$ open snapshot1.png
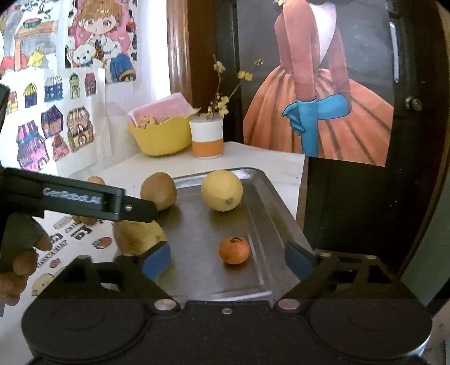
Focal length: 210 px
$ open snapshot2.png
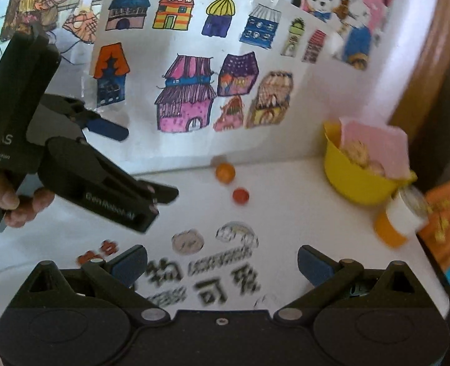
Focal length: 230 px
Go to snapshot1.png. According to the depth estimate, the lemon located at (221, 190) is 26.6 centimeters from the camera.
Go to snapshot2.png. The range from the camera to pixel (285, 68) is 32.3 centimeters.
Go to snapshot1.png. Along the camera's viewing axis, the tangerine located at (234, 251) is 19.5 centimeters out.
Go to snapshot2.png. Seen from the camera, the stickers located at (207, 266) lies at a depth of 27.0 centimeters.
